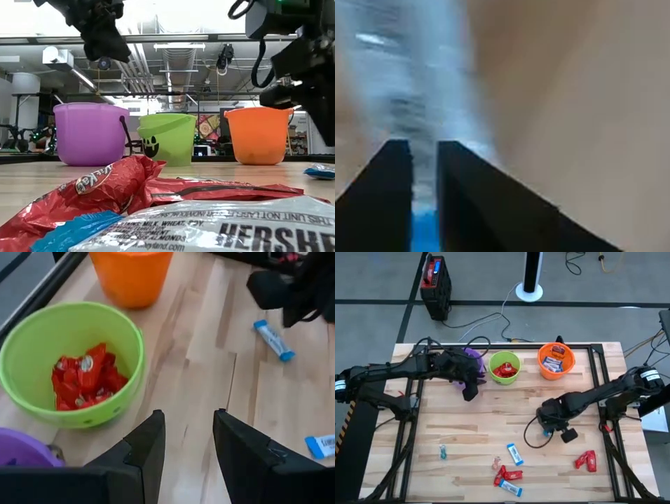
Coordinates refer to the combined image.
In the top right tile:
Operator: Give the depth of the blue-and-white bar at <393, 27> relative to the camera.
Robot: approx. 13.1 cm
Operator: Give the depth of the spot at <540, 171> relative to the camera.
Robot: approx. 16.0 cm
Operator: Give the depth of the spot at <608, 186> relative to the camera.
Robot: approx. 16.5 cm
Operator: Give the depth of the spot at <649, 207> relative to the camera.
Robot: approx. 16.9 cm
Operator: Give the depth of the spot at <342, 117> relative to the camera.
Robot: approx. 14.5 cm
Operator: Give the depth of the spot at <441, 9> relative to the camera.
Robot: approx. 13.3 cm
